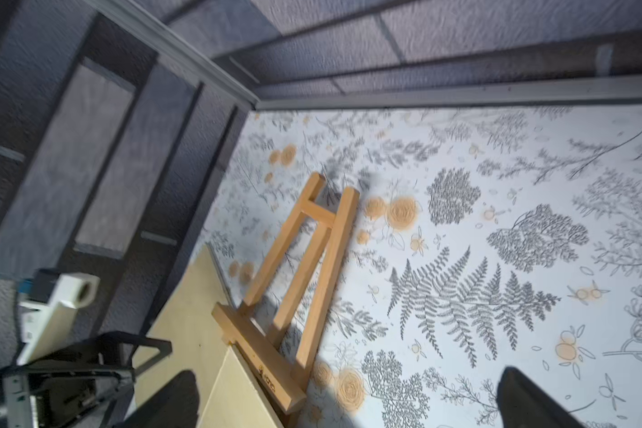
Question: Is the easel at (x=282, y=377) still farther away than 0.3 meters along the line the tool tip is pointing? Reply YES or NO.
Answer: NO

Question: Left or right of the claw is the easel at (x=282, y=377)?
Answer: Left

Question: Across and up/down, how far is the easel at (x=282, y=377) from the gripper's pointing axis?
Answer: 0.075 meters to the left; 0.227 meters down

